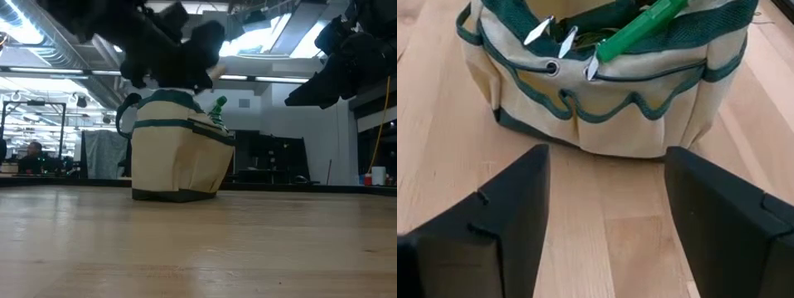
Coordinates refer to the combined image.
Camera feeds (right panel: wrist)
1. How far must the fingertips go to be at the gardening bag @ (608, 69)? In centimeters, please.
about 11.0cm
